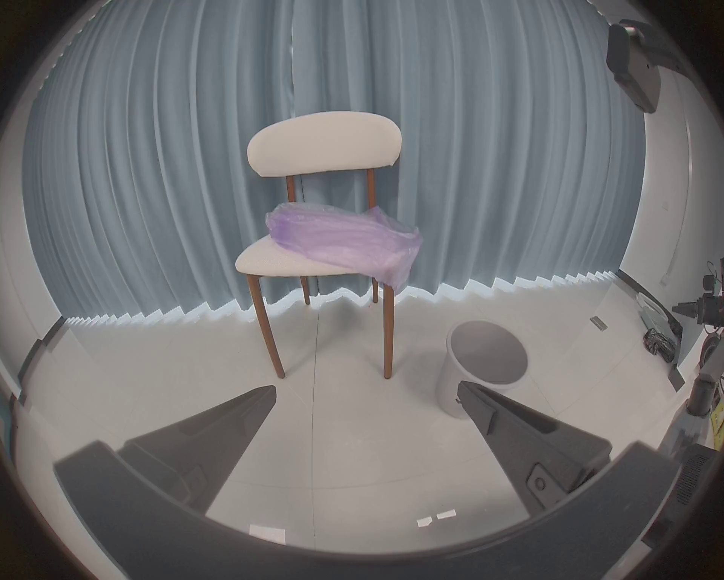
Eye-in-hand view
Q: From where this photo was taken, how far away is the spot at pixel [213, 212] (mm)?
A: Approximately 620 mm
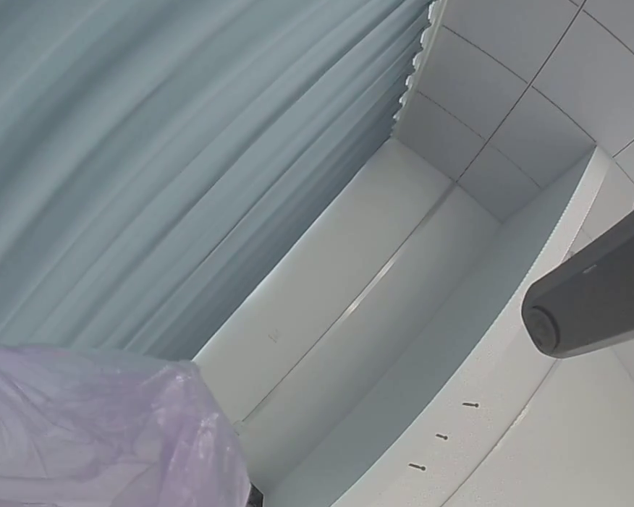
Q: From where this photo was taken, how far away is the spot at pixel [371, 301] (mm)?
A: Approximately 2805 mm
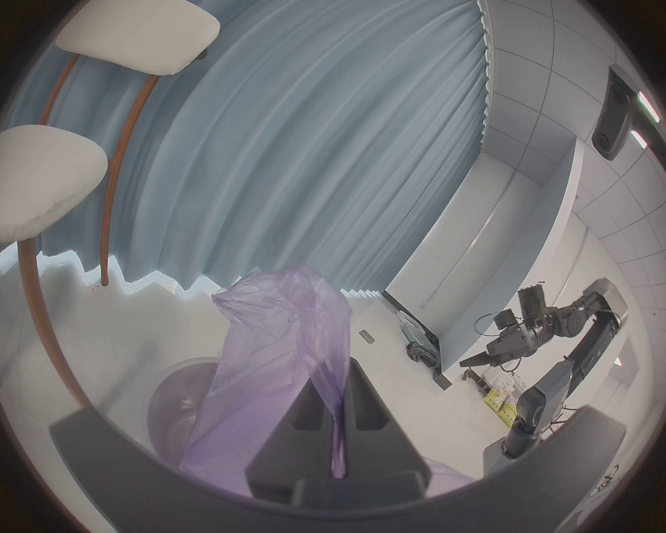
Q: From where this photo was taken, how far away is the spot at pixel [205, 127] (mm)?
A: Approximately 363 mm
